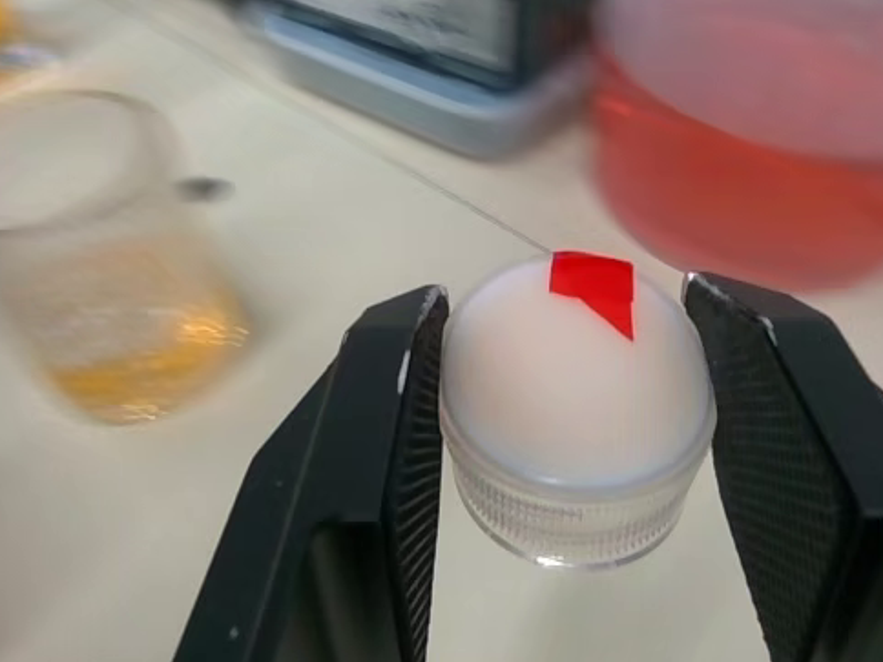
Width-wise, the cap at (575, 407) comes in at 1.3 in.
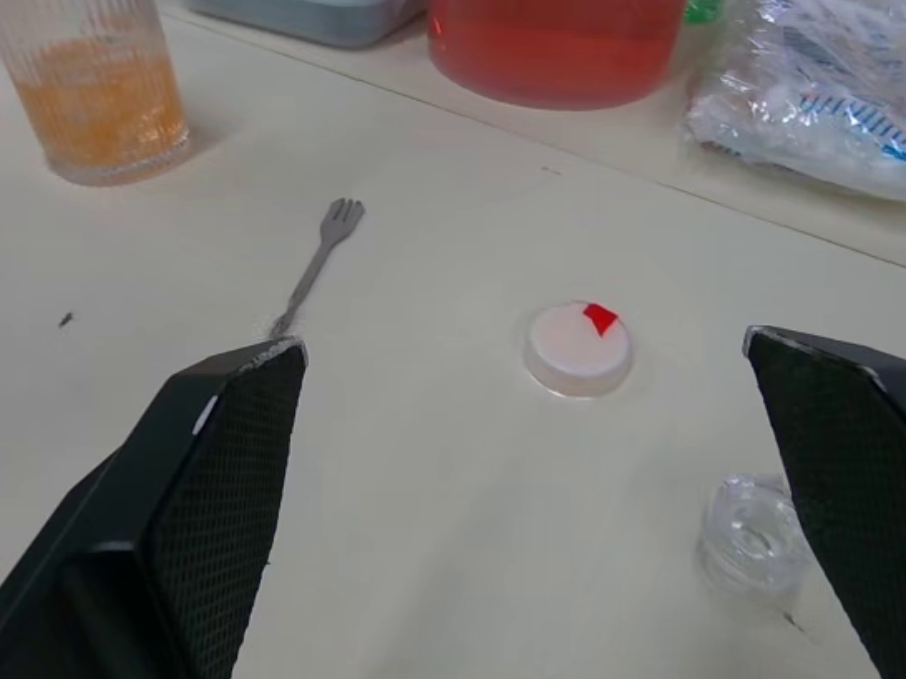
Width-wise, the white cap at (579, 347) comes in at 1.6 in.
